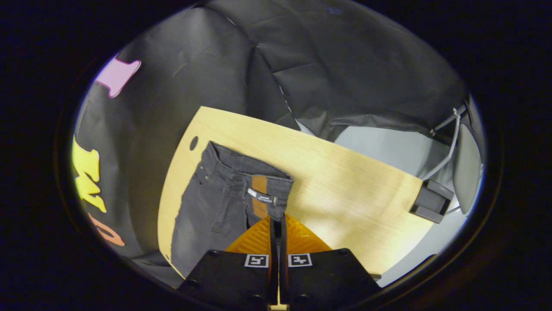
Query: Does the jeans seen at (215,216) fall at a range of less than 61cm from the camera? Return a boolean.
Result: true
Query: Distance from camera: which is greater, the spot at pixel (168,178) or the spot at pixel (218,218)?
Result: the spot at pixel (168,178)
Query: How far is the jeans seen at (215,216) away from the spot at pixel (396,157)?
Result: 112.8cm
